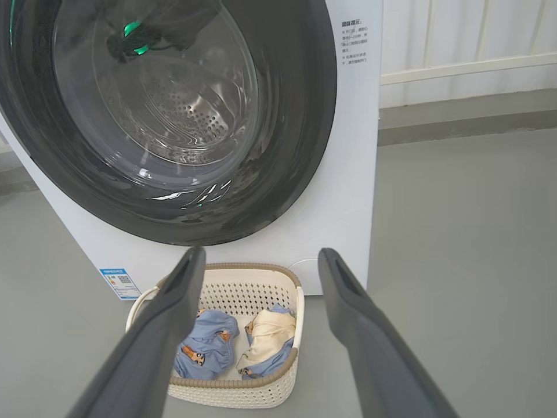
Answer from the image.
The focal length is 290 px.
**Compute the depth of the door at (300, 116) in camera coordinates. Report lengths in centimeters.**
34.9 cm

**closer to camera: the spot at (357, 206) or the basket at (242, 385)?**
the basket at (242, 385)

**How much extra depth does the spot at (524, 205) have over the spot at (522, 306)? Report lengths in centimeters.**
22.5 cm

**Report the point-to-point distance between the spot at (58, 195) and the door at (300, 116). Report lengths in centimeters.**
45.2 cm

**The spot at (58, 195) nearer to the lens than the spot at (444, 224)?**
yep

